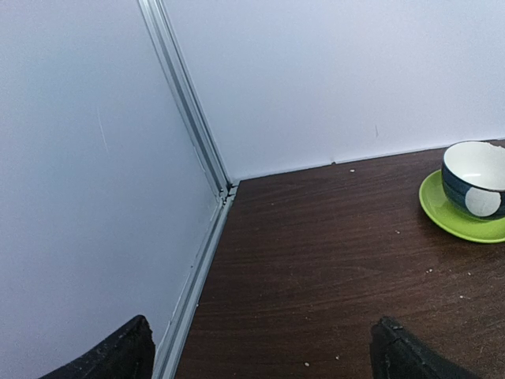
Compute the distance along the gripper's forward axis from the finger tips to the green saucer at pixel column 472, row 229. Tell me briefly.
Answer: Around 13.7 centimeters forward.
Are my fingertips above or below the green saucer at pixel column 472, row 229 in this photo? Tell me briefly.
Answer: In the photo, the fingertips are below the green saucer at pixel column 472, row 229.
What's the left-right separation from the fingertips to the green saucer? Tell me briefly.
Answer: 23.9 centimeters right, more or less.
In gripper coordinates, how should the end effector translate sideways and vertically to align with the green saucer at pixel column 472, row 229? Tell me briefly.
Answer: You'd move 23.9 centimeters right and 4.2 centimeters down.
